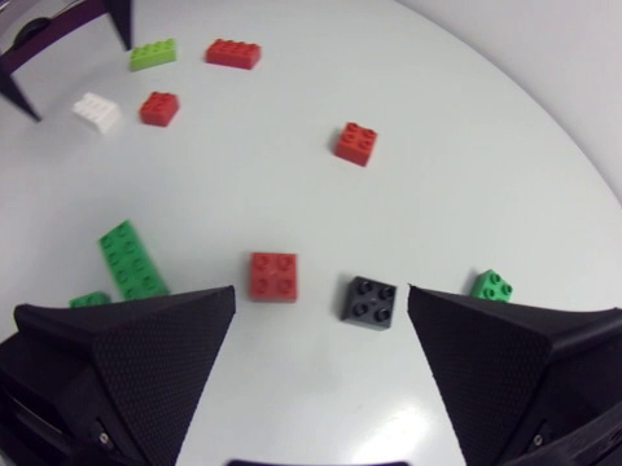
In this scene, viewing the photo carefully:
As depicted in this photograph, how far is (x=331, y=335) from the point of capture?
7.87 inches

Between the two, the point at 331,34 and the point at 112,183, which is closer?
the point at 112,183

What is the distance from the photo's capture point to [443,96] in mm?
343

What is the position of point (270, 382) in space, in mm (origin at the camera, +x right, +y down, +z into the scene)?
(-28, 101, 181)

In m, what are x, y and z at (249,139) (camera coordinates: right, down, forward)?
(-0.058, -0.087, 0.263)

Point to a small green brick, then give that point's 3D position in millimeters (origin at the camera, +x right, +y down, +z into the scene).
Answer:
(490,285), at (148, 46, 210)

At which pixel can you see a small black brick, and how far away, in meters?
(373, 302), 0.194 meters

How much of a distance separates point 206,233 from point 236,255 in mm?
30

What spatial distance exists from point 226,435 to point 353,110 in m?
0.32

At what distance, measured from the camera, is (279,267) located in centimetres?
19.6

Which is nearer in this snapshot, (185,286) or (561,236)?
(185,286)

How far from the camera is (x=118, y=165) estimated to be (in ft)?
0.76

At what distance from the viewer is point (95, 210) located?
0.21 meters

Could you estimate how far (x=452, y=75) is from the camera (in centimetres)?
37.5

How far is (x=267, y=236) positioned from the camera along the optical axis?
225 millimetres

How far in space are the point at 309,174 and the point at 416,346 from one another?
0.552 ft

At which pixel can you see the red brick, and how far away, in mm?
(272, 275), 193 mm

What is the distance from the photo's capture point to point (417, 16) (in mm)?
478

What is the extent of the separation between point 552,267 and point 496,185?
0.12m

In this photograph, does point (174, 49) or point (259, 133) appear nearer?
point (259, 133)
